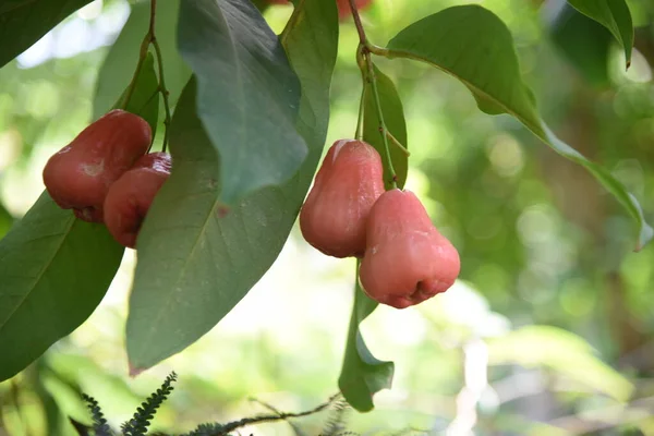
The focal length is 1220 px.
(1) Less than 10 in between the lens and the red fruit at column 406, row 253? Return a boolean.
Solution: False
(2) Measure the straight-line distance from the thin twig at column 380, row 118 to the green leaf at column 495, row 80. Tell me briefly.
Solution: Roughly 2 in in a straight line.
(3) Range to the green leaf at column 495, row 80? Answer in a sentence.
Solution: Its depth is about 22 in.
